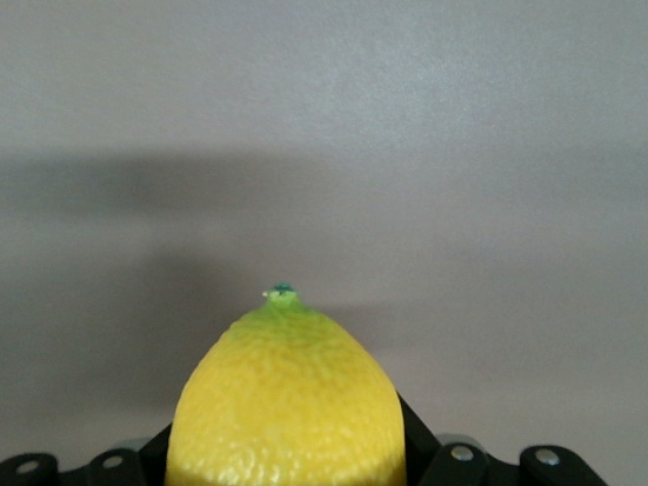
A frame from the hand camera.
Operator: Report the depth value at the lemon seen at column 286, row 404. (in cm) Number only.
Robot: 9
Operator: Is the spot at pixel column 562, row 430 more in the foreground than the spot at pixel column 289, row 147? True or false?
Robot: False
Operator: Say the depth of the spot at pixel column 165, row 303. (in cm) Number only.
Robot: 24
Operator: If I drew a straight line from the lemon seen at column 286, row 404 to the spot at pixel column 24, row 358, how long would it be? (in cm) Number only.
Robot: 21
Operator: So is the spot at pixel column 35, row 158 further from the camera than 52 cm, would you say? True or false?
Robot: False
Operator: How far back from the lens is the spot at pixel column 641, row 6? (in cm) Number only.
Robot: 22
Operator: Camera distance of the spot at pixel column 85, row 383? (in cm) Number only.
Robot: 25
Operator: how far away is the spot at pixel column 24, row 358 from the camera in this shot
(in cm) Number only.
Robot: 24
